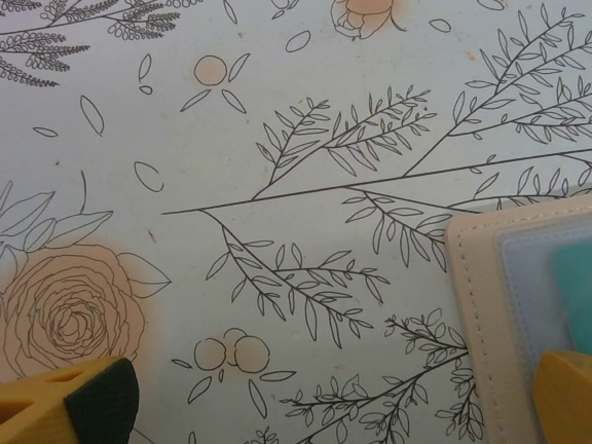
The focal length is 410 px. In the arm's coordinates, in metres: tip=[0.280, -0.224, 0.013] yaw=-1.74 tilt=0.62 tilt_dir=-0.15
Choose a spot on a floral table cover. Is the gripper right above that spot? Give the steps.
Floral table cover: at (257, 131)
Going straight down, the gripper lands at: (333, 369)
Gap right in the picture ~ -0.020 m
Gap up in the picture ~ 0.063 m
Picture right, in the arm's axes = (cos(yaw), sin(yaw)) = (cos(-1.74), sin(-1.74)) = (-0.168, -0.986)
Picture up, in the arm's axes = (-sin(yaw), cos(yaw)) = (0.986, -0.168)
Move = gap right * picture right + gap up * picture up = -0.020 * (-0.168, -0.986) + 0.063 * (0.986, -0.168) = (0.065, 0.009) m
Target = tip + move = (0.280, -0.224) + (0.065, 0.009) = (0.345, -0.215) m
Length of the move = sqrt(0.065**2 + 0.009**2) = 0.066 m
Lined up (within 0.02 m)? 0.066 >= 0.02, so no
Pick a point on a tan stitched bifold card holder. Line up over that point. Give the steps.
Tan stitched bifold card holder: at (483, 327)
Going straight down, the gripper lands at: (333, 369)
Gap right in the picture ~ 0.038 m
Gap up in the picture ~ 0.010 m
Picture right, in the arm's axes = (cos(yaw), sin(yaw)) = (cos(-1.74), sin(-1.74)) = (-0.168, -0.986)
Picture up, in the arm's axes = (-sin(yaw), cos(yaw)) = (0.986, -0.168)
Move = gap right * picture right + gap up * picture up = 0.038 * (-0.168, -0.986) + 0.010 * (0.986, -0.168) = (0.003, -0.039) m
Target = tip + move = (0.280, -0.224) + (0.003, -0.039) = (0.283, -0.263) m
Length of the move = sqrt(0.003**2 + (-0.039)**2) = 0.039 m
Lined up already (within 0.02 m)? 0.039 >= 0.02, so no
